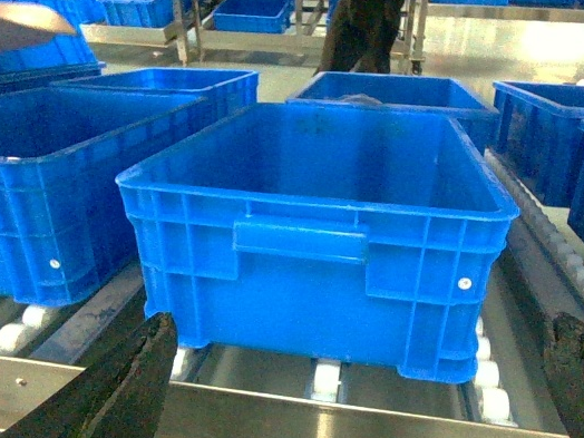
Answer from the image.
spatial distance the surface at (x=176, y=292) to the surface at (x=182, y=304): 1.2 centimetres
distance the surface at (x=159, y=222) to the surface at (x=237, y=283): 8.2 centimetres
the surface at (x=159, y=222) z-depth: 37.3 centimetres
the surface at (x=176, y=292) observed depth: 40.3 centimetres
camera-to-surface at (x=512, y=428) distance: 33.9 centimetres
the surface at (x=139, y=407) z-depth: 8.3 centimetres
